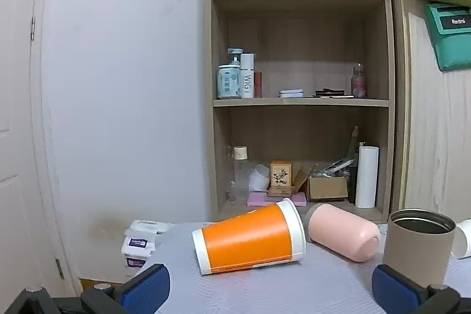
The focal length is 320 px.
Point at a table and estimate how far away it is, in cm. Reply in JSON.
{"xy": [263, 308], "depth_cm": 33.7}
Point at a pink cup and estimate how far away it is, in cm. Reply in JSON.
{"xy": [343, 237], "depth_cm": 43.3}
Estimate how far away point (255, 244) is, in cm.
39.3
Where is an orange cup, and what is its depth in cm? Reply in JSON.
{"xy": [248, 243], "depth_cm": 39.2}
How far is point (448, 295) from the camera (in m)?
0.08
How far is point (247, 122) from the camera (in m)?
1.07
